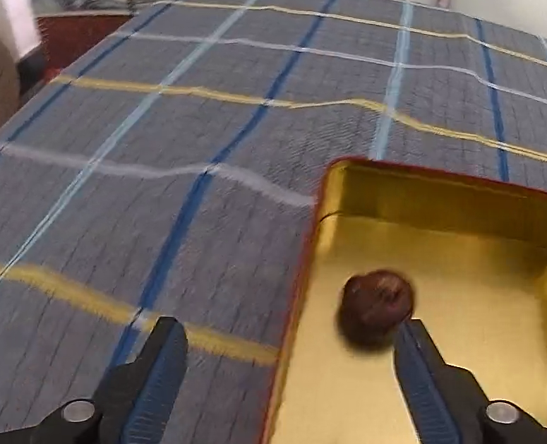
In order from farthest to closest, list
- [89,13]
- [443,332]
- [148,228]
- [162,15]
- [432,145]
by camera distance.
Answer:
[89,13] > [162,15] > [432,145] > [148,228] > [443,332]

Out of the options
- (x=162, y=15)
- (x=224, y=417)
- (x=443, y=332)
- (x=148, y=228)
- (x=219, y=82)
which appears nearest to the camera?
(x=224, y=417)

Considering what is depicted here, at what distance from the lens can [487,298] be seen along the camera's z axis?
0.762 ft

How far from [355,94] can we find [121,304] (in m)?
0.263

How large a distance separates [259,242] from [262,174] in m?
0.052

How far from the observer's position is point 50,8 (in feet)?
4.407

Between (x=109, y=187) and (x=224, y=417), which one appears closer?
(x=224, y=417)

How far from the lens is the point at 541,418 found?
18.1 cm

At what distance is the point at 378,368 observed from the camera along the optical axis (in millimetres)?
208

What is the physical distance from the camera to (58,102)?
37.2cm

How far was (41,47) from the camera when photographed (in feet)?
4.900

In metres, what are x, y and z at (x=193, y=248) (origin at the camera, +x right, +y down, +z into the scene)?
(-0.047, 0.016, 0.254)

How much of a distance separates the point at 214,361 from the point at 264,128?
18.9cm

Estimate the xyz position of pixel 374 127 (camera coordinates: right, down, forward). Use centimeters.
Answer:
(8.0, -7.5, 33.2)

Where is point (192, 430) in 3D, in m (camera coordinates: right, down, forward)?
(-0.039, 0.098, 0.186)

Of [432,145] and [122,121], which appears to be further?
[122,121]

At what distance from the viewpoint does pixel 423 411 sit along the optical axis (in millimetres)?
87

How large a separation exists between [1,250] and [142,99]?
186mm

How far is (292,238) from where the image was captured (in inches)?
10.33

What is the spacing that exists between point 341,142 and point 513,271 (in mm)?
154

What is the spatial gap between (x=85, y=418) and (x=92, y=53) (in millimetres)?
464

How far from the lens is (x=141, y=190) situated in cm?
28.3

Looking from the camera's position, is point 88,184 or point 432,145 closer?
point 88,184
